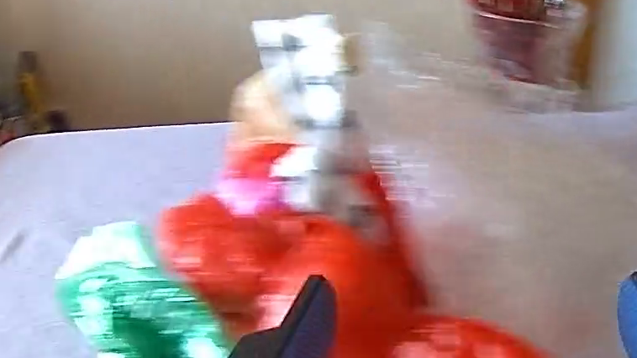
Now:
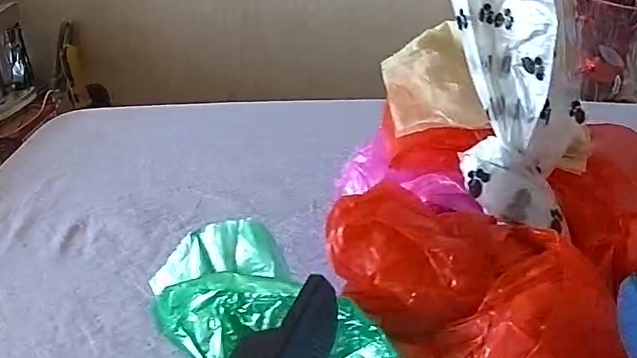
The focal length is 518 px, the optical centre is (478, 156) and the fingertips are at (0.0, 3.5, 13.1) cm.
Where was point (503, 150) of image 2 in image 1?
[317, 157]
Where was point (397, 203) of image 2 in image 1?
[223, 206]
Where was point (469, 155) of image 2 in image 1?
[281, 164]
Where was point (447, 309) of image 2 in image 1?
[255, 290]
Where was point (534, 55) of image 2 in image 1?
[334, 74]
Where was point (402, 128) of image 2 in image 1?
[237, 144]
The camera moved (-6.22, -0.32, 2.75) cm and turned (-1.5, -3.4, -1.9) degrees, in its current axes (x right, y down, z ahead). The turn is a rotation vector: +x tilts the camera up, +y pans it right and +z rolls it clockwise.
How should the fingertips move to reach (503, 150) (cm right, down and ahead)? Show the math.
Match in image 1: (317, 157)
Lens distortion: small
Without the rotation = (317, 157) rotated by (1.5, 3.4, 1.9) degrees = (350, 139)
Disparity in x = 350 - 503 = -153 px
Pixels from centre = 350 - 478 = -128 px
Depth = (focal length * move right - pixels from centre * move ahead) / disparity = (518 * (-6.22) - (-128) * 2.75) / (-153) = (-3221.96 - (-352)) / (-153) = -2869.96 / (-153) = 18.8 cm
Right of the camera = (x - centre x) * depth / focal length = (503 - 478) * 18.8 / 518 = 0.9 cm
Down from the camera = (y - centre y) * depth / focal length = (150 - 156) * 18.8 / 518 = -0.2 cm
From the fingertips = (right, down, depth) - fingertips = (0.9, -0.2, 18.8) - (0.0, 3.5, 13.1) = (0.9, -3.7, 5.7) cm
If I closed now, would that point be between the fingertips? no
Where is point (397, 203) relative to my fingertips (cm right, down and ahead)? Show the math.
Match in image 1: (223, 206)
Lens distortion: too large to triangulate
Depth by eye: about 16.4 cm
Right of the camera = (x - centre x) * depth / focal length = (397 - 478) * 16.4 / 518 = -2.6 cm
Down from the camera = (y - centre y) * depth / focal length = (203 - 156) * 16.4 / 518 = 1.5 cm
From the fingertips = (right, down, depth) - fingertips = (-2.6, 1.5, 16.4) - (0.0, 3.5, 13.1) = (-2.6, -2.0, 3.3) cm
If I closed now, would that point be between the fingertips? no
